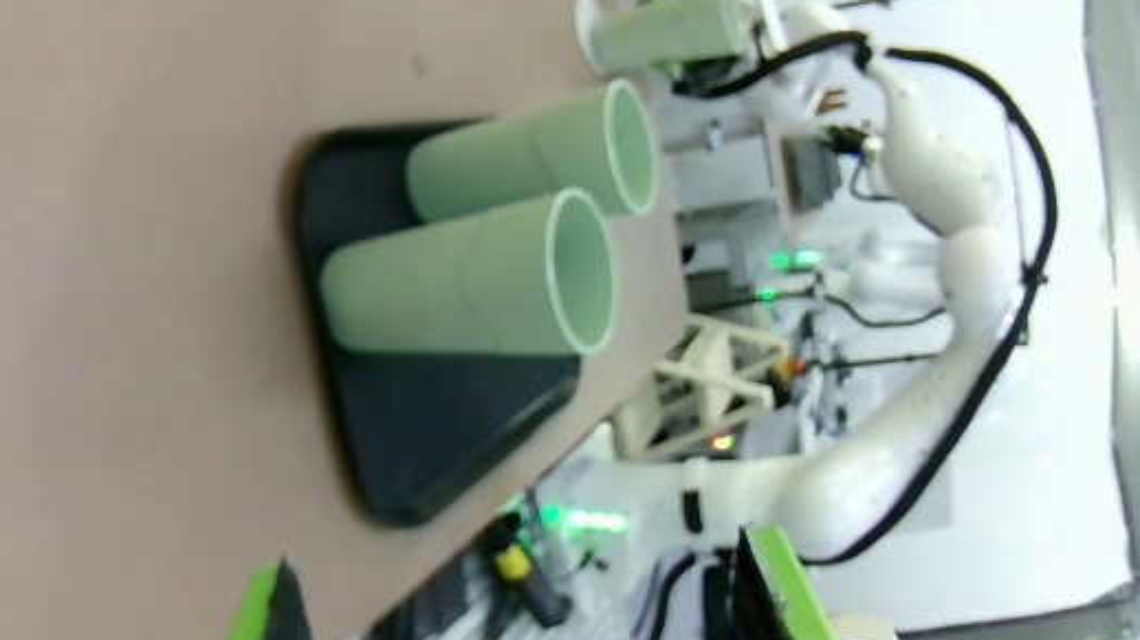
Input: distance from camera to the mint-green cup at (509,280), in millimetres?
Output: 392 mm
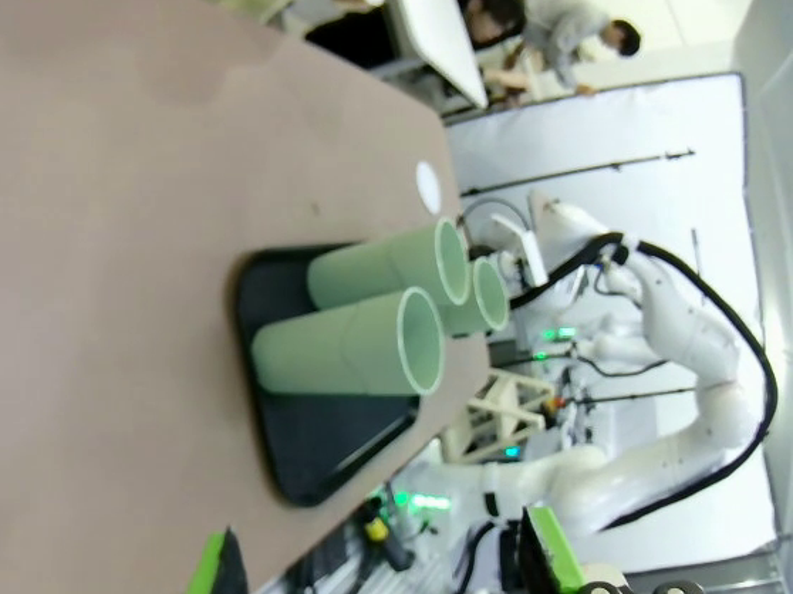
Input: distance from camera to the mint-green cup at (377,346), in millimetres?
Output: 390 mm
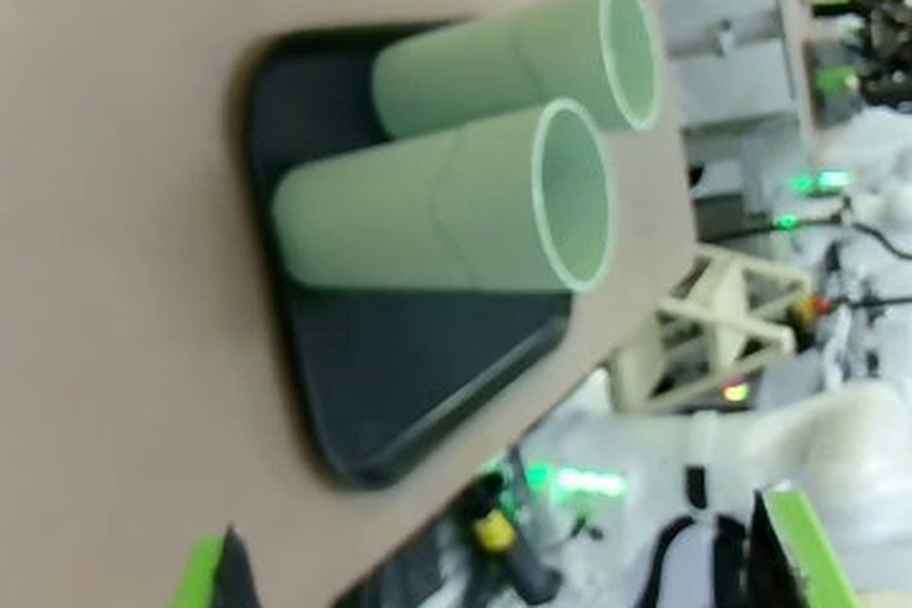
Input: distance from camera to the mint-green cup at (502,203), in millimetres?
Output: 388 mm
